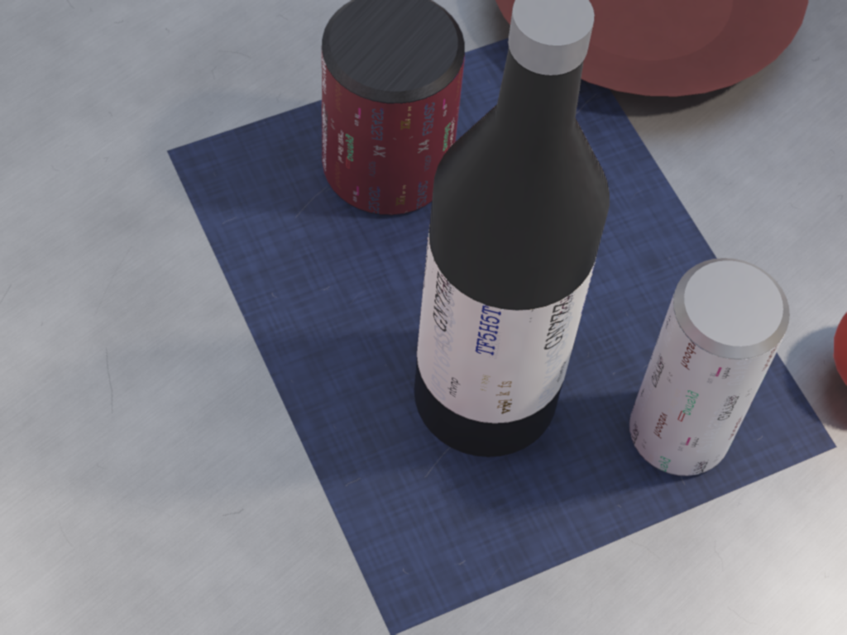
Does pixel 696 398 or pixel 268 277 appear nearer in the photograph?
pixel 696 398

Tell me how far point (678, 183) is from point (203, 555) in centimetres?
34.5

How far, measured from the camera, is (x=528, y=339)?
728mm

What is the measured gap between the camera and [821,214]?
3.019 feet

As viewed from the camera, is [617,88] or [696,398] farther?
[617,88]

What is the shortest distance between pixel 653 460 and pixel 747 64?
0.862 feet

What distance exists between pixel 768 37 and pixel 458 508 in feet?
1.160

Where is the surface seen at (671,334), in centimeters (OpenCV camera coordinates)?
(11.4, 0.8, 74.1)

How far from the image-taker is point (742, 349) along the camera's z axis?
71.9 centimetres

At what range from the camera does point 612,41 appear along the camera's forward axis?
0.971 m

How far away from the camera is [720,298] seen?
730mm

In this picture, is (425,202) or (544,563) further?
(425,202)

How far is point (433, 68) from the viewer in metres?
0.819

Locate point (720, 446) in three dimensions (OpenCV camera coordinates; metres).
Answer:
(0.149, 0.064, 0.806)

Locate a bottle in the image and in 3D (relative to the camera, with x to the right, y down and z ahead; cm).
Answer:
(512, 245), at (3.7, -3.0, 66.6)

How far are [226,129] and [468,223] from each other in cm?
30.0

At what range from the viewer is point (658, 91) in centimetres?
92.9

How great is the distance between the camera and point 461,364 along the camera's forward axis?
757 millimetres
